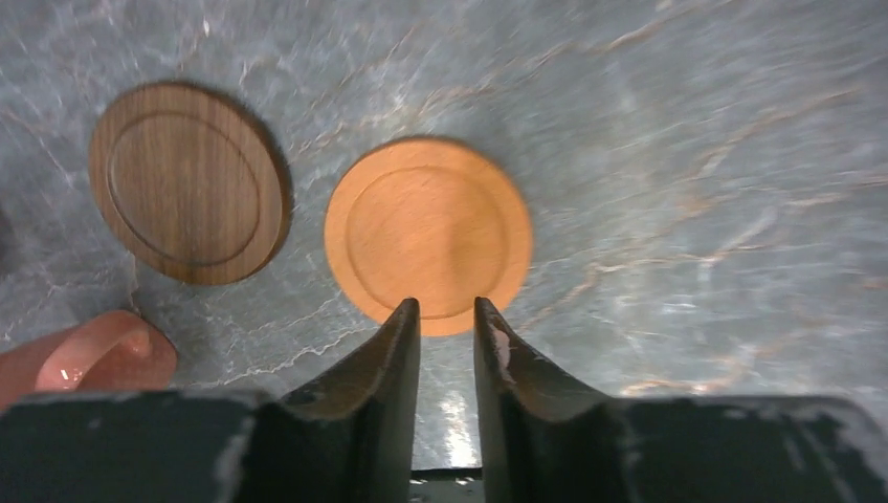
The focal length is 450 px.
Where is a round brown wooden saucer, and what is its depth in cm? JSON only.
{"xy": [186, 180], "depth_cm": 19.4}
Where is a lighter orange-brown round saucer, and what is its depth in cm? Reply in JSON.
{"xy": [426, 225], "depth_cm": 19.3}
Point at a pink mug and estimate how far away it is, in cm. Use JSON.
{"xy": [79, 356], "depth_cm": 15.6}
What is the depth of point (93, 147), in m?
0.192
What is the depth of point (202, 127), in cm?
18.5
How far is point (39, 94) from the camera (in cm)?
19.3
